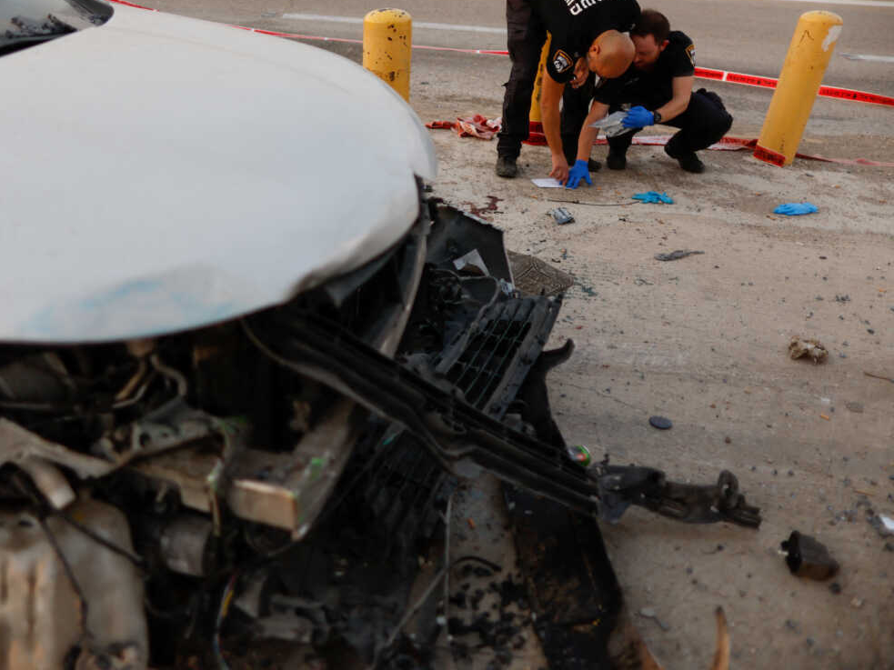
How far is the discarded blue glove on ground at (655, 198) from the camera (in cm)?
494.9
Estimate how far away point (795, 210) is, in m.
4.777
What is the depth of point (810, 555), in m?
2.371
